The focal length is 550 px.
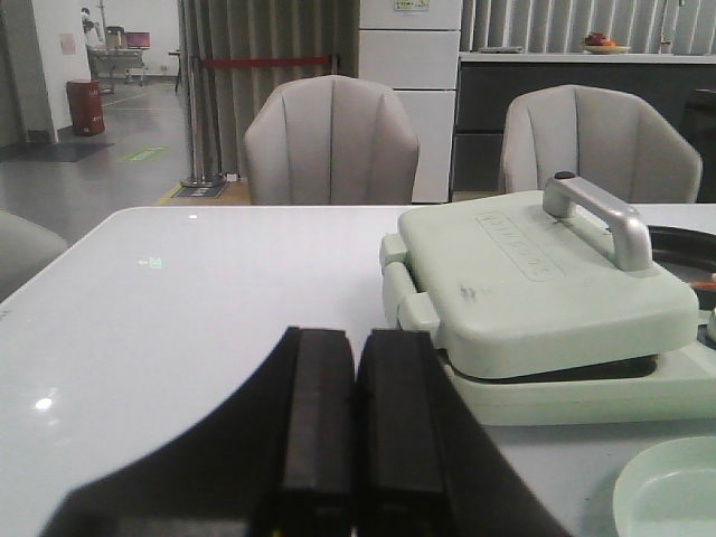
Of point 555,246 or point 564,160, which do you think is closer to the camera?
point 555,246

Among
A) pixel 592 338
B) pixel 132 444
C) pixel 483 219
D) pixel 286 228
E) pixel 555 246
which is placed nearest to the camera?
pixel 592 338

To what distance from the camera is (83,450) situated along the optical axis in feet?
1.24

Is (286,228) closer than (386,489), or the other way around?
(386,489)

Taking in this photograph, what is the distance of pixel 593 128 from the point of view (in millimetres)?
1407

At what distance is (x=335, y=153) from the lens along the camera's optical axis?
1641 millimetres

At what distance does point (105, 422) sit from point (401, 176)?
3.987ft

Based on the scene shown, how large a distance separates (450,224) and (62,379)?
1.179 ft

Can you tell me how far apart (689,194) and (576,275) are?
1121 millimetres

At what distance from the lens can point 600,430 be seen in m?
0.40

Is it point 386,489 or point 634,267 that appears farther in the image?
point 634,267

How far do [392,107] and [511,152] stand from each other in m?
0.41

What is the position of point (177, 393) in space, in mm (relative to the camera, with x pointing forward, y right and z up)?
(440, -145, -119)

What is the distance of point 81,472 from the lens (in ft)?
1.18

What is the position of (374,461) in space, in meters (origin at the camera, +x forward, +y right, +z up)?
(0.074, 0.002, -0.029)

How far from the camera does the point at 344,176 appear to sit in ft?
5.39

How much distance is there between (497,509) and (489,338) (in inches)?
11.31

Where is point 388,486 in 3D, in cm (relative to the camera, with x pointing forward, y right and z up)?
(7.0, 0.4, -3.1)

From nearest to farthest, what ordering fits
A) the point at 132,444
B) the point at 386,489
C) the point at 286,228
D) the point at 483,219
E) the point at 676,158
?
1. the point at 386,489
2. the point at 132,444
3. the point at 483,219
4. the point at 286,228
5. the point at 676,158

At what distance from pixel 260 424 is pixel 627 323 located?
325 mm

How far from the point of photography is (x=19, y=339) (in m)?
0.52

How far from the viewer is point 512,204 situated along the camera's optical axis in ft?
1.76

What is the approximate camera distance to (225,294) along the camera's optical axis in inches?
24.08
